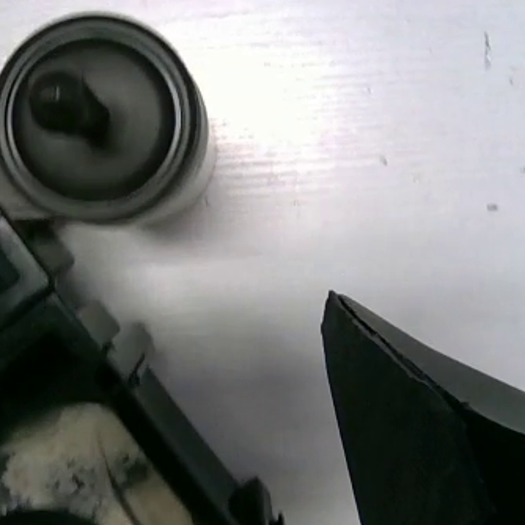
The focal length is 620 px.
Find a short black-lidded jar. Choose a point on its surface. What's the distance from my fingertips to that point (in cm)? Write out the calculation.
Where the fingertips would meet: at (156, 309), depth ≈ 14.9 cm
Short black-lidded jar: at (90, 124), depth ≈ 15.9 cm
Forward = object depth - fingertip depth = 15.9 - 14.9 = 1.0 cm
Right of the fingertips ≈ -1.8 cm
Down from the fingertips ≈ -4.6 cm
Straight-line distance = √(forward² + right² + down²) = √(1.0² + (-1.8)² + (-4.6)²) = 5.0 cm
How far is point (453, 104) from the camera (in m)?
0.271
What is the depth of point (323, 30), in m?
0.274
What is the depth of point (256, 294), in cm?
28.2
